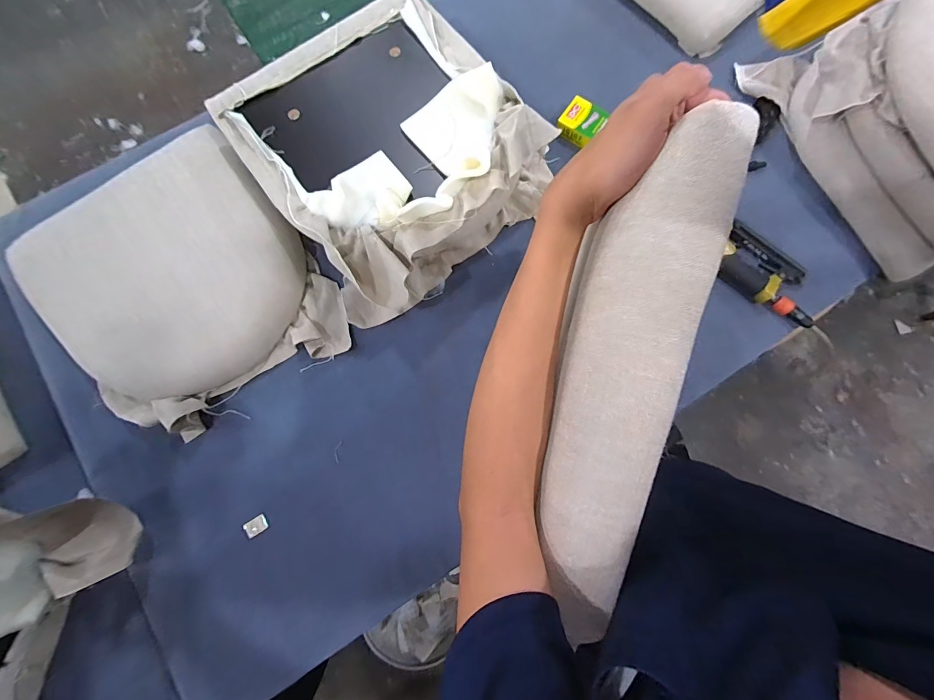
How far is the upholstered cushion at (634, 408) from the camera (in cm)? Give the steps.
Endpoints: (734, 100), (568, 640)
Actual size ≈ 41.6 cm
Size in the image = √((734 − 568)² + (640 − 100)²) = 565 px
Focal length ≈ 390 px
Distance from the camera = focal length × actual size / size in the image = 390 × 41.6 / 565 = 28.7 cm
